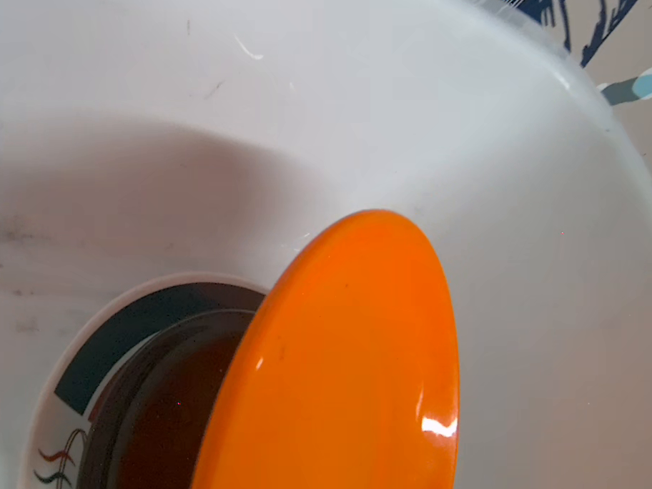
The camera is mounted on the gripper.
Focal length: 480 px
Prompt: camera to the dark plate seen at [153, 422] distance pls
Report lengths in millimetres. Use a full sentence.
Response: Measured from the camera, the dark plate seen at [153, 422] is 153 millimetres away.

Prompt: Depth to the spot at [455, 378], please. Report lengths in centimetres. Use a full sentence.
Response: Along the camera's viewing axis, the spot at [455, 378] is 19.4 centimetres out.

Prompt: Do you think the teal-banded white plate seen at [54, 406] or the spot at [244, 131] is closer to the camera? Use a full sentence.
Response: Of the two, the teal-banded white plate seen at [54, 406] and the spot at [244, 131], the one nearest the camera is the teal-banded white plate seen at [54, 406].

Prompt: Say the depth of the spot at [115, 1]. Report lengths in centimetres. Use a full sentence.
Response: Looking through the camera, the spot at [115, 1] is about 13.5 centimetres away.

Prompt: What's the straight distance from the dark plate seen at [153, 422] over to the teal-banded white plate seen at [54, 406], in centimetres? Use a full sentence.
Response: The 3D distance between the dark plate seen at [153, 422] and the teal-banded white plate seen at [54, 406] comes to 3.7 centimetres.

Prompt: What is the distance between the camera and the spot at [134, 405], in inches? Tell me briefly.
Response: The spot at [134, 405] is at a depth of 6.0 inches.

